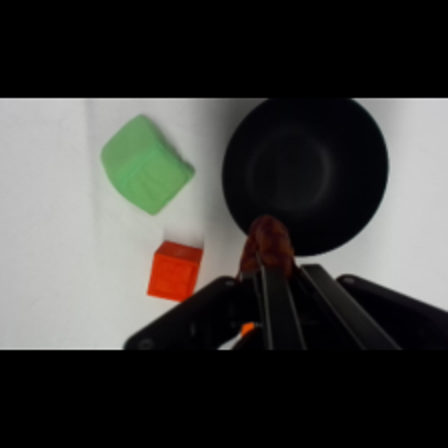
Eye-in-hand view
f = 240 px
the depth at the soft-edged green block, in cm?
28 centimetres.
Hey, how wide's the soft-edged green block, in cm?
10 centimetres.
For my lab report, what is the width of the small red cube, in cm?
5 centimetres.
